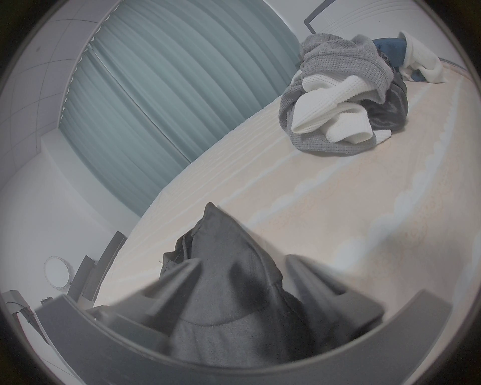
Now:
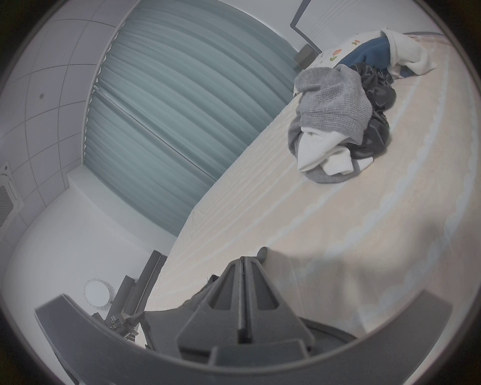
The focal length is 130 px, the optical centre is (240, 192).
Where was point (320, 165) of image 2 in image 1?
[323, 129]
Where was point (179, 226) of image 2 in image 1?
[145, 208]
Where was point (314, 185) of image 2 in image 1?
[309, 158]
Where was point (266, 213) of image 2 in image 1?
[238, 192]
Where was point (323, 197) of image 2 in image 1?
[325, 171]
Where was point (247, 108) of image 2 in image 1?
[239, 93]
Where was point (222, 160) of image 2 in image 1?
[202, 143]
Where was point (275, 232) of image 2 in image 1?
[247, 216]
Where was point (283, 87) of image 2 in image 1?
[281, 81]
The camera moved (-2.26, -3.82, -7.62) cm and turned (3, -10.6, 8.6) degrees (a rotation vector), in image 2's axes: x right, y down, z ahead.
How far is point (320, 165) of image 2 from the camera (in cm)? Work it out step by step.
Match in image 1: (323, 129)
Lens distortion: too large to triangulate
Estimated depth ~ 18.4 cm
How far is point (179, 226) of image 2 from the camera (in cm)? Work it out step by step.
Match in image 1: (145, 208)
Lens distortion: too large to triangulate
Estimated depth ~ 223.0 cm
